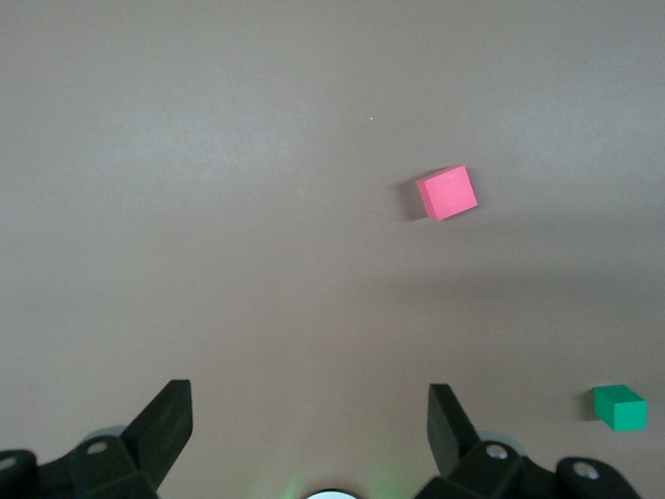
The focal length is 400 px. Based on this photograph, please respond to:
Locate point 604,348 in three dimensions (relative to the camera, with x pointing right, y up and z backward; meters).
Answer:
(0.443, -0.156, -0.659)

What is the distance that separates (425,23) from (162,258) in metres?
0.53

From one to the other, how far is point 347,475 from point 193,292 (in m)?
0.42

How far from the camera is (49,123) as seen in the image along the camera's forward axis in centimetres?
60.5

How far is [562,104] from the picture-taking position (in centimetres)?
58.7

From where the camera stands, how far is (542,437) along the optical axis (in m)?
0.69

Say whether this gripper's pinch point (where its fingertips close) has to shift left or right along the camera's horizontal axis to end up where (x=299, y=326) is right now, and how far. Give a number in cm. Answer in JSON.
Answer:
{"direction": "left", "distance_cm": 4.9}

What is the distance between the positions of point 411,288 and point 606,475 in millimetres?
554

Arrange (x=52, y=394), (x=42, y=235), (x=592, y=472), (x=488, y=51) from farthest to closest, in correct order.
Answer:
(x=52, y=394), (x=42, y=235), (x=488, y=51), (x=592, y=472)

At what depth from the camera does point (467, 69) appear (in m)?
0.58

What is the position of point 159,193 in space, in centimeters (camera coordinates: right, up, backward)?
(-27.4, 9.3, -62.3)

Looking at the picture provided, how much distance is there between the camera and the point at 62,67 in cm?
59.0

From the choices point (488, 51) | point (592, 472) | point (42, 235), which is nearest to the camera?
point (592, 472)

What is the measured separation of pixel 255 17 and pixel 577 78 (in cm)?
47.4

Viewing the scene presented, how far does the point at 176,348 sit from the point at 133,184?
0.28 meters

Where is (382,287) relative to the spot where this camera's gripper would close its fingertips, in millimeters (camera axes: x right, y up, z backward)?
(86, 9, -480)

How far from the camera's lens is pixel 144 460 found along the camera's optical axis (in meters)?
0.12

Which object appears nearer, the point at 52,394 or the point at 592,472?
the point at 592,472

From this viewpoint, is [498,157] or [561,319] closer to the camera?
[498,157]

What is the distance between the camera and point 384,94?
1.933 ft

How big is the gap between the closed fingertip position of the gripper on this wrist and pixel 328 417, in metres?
0.57

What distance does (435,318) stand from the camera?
25.71 inches

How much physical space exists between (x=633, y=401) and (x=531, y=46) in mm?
565

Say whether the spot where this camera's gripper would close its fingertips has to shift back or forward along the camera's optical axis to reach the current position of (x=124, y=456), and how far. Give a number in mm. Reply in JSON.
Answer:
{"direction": "back", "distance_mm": 62}

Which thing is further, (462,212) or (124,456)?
(462,212)

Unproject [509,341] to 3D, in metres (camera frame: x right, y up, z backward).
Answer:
(0.286, -0.144, -0.659)

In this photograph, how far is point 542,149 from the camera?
599mm
